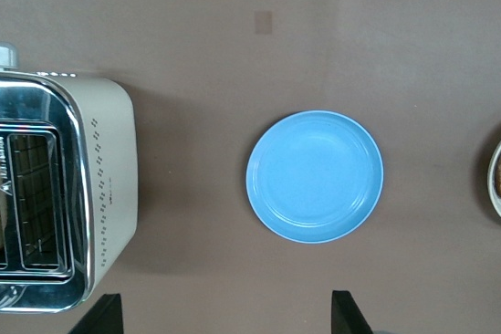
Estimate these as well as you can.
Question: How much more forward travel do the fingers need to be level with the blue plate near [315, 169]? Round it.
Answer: roughly 36 cm

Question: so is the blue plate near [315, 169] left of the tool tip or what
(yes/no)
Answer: no

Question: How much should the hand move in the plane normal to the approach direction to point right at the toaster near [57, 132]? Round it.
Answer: left 17 cm and up 8 cm

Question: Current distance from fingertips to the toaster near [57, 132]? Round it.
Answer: roughly 25 cm

